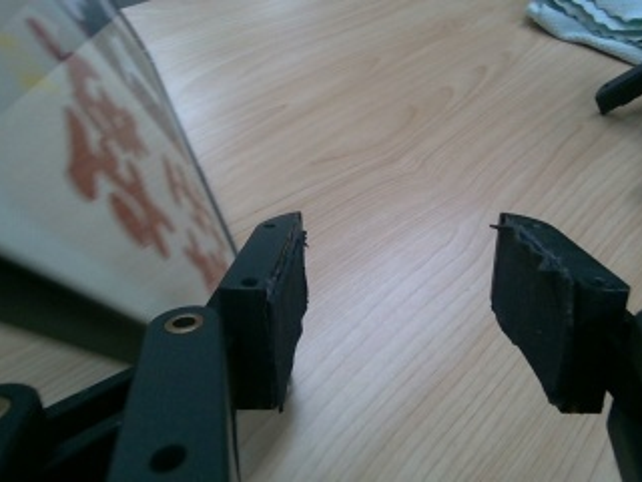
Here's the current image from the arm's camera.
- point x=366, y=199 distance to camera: 26.7 centimetres
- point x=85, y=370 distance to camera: 20.4 centimetres
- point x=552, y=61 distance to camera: 36.8 centimetres
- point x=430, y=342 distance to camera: 21.3 centimetres
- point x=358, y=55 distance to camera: 35.9 centimetres
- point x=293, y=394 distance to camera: 19.8 centimetres
